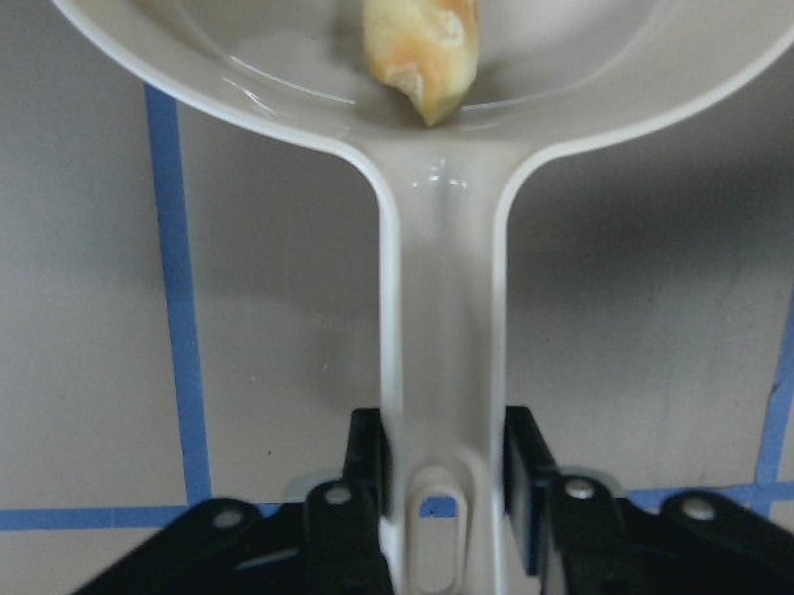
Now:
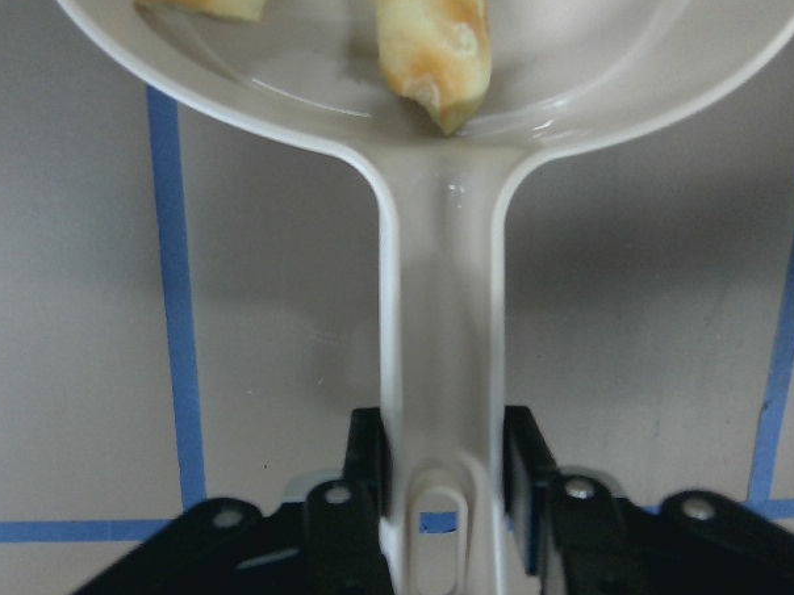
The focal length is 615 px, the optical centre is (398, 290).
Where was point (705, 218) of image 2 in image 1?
[717, 198]
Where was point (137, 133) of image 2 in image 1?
[133, 113]
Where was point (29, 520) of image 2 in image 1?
[31, 509]
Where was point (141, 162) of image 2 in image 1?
[138, 143]
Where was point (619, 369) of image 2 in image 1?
[628, 353]
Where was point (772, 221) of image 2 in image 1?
[785, 201]
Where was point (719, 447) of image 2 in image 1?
[728, 430]
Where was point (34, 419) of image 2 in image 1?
[34, 407]
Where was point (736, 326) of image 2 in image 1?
[747, 308]
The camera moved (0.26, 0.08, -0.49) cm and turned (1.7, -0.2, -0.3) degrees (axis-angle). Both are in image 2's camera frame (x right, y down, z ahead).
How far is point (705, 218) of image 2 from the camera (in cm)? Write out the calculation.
Match in image 1: (717, 198)
Lens distortion: small
Without the rotation = (717, 198) rotated by (-1.7, 0.2, 0.3) degrees = (719, 218)
Disparity in x = 719 - 705 = 14 px
Pixels from centre = 719 - 398 = 321 px
Depth = (focal length * move right - pixels from centre * move ahead) / disparity = (615 * 0.26 - 321 * (-0.49)) / 14 = (159.9 - (-157.29)) / 14 = 317.19 / 14 = 22.7 cm
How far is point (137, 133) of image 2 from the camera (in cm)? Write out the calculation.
Match in image 1: (133, 113)
Lens distortion: small
Without the rotation = (133, 113) rotated by (-1.7, 0.2, 0.3) degrees = (139, 131)
Disparity in x = 139 - 137 = 2 px, too small to triangulate
Estimated depth ~ 21.1 cm
